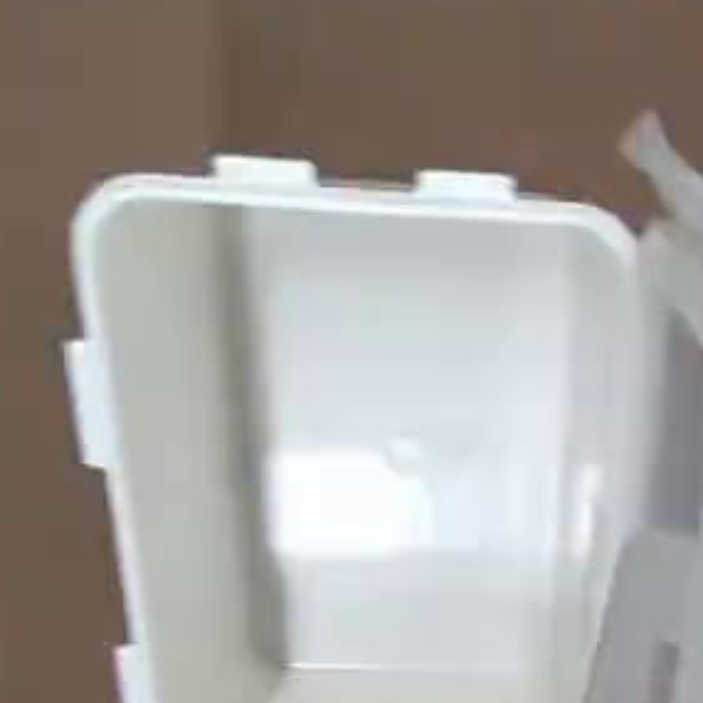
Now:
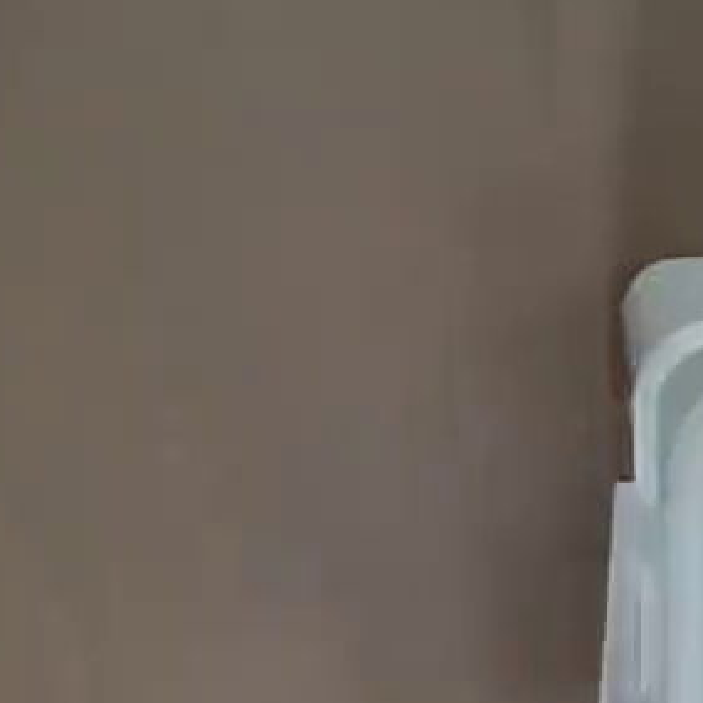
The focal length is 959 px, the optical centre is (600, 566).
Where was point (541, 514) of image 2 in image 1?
hidden
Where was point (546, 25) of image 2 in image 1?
out of view
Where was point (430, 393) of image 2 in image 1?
[20, 283]
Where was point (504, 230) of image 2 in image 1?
[87, 121]
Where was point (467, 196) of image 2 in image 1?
[46, 80]
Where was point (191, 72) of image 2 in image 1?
out of view
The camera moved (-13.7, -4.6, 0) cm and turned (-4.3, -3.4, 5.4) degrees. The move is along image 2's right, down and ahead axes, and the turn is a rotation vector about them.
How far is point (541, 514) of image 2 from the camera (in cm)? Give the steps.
Same point in image 1: hidden, so can't triangulate
Estimated depth: about 37.5 cm
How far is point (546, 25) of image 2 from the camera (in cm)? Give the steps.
Same point in image 1: out of view, so can't triangulate
Estimated depth: about 29.0 cm
